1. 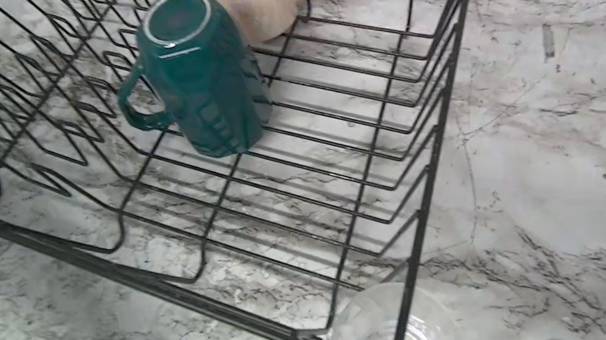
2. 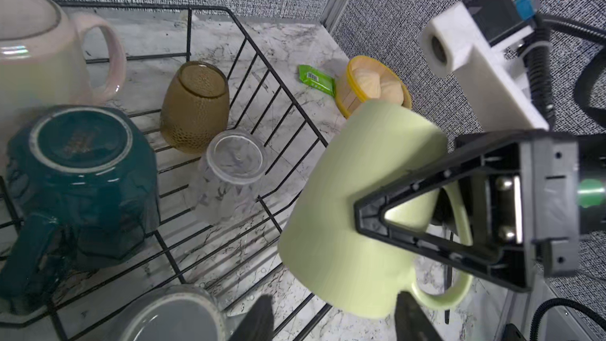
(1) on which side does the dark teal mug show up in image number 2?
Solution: Left.
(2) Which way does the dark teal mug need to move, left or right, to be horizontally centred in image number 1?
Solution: Right.
